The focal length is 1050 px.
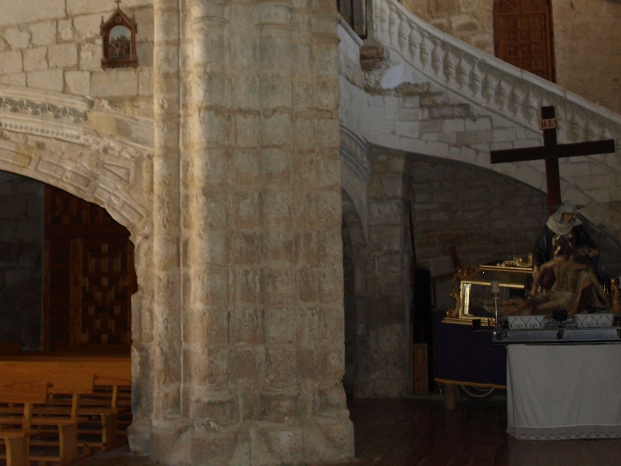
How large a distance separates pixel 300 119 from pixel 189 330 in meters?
1.71

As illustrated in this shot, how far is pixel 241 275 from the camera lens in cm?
736

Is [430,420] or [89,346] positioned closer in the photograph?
[430,420]

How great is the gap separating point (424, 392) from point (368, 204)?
7.18ft

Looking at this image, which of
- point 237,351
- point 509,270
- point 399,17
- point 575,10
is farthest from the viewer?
point 575,10

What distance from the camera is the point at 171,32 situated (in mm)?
7541

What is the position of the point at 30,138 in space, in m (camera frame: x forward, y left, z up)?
(7.93, 2.16, 0.72)

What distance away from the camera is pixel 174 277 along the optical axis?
7.46m

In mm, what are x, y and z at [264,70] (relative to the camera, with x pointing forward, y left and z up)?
(7543, 333, 1173)

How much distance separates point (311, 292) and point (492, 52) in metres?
9.68

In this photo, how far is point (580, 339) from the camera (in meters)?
8.35

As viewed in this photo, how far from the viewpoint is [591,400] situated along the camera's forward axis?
850cm

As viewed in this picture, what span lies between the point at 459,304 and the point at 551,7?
7.24 meters

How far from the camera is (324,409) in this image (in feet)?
24.8

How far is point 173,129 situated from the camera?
7500 mm

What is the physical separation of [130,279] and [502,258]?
4.76 meters

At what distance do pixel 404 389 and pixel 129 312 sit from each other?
384cm

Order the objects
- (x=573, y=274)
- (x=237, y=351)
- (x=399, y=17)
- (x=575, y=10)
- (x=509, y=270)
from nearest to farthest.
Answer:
(x=237, y=351), (x=573, y=274), (x=509, y=270), (x=399, y=17), (x=575, y=10)

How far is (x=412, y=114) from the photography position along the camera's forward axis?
1236 cm

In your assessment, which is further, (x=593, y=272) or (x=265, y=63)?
(x=593, y=272)

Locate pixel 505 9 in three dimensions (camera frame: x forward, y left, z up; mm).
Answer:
(16281, -3006, 3456)

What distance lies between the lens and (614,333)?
8.28 meters

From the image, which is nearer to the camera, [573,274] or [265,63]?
[265,63]
